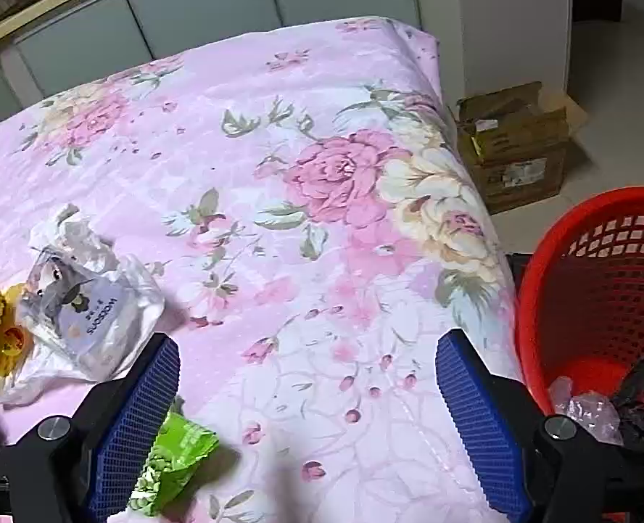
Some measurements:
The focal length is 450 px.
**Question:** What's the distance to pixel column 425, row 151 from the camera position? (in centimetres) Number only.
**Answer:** 26.6

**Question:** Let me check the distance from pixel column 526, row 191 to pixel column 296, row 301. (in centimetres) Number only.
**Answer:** 103.0

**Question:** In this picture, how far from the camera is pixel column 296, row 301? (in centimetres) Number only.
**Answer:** 21.8

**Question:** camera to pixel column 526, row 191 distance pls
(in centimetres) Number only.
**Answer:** 106.9

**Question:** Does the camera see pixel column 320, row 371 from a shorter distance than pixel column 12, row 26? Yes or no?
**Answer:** Yes.

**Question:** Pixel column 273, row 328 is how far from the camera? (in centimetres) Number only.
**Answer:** 21.1

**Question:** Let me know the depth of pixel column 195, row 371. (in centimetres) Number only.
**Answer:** 20.5

